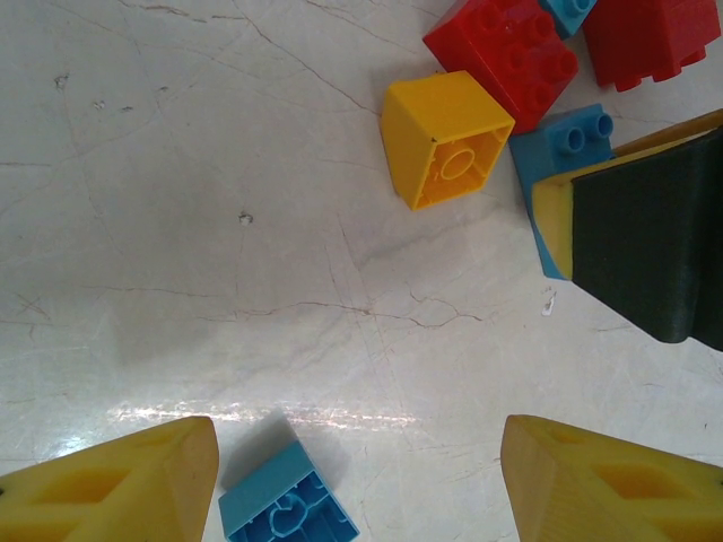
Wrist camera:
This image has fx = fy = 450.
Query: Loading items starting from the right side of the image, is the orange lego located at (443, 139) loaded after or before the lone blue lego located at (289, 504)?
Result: before
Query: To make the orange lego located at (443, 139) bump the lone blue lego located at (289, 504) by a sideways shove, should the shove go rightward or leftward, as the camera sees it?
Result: leftward
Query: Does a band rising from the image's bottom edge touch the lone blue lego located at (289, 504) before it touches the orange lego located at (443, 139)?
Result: yes
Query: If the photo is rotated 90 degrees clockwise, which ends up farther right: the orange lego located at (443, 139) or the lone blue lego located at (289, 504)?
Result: the orange lego
